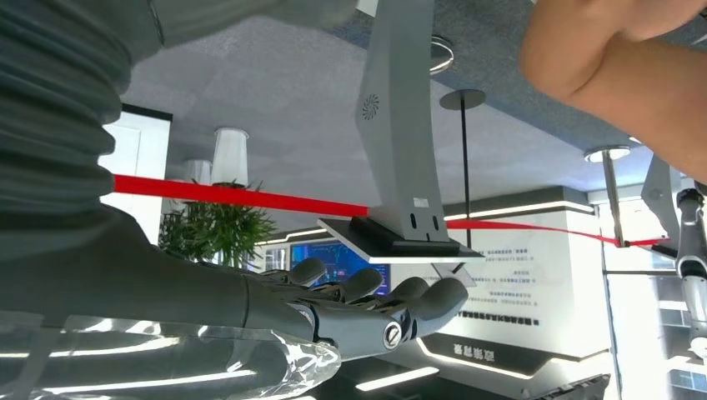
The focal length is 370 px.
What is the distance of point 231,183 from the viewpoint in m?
2.907

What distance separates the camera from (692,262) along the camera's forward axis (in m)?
1.393

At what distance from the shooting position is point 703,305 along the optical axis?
1.362 metres
